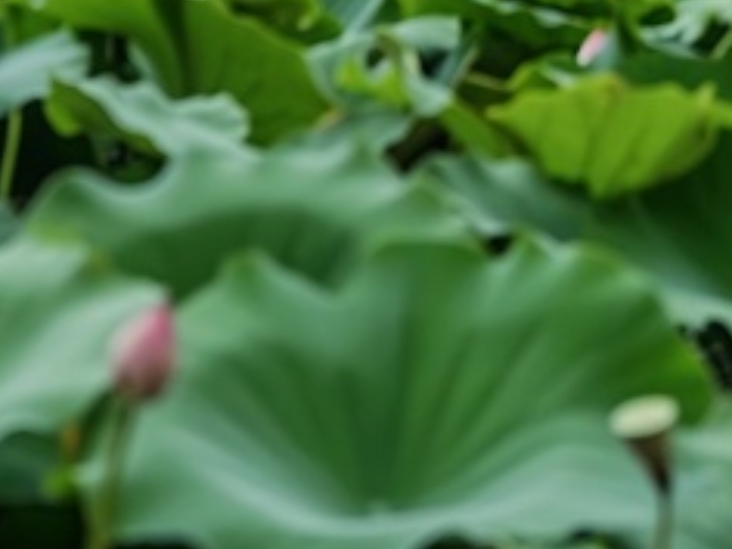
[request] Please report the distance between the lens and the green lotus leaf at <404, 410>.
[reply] ~8.8 ft
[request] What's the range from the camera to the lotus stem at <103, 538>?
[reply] ~8.7 ft
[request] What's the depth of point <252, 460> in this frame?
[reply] ~8.7 ft
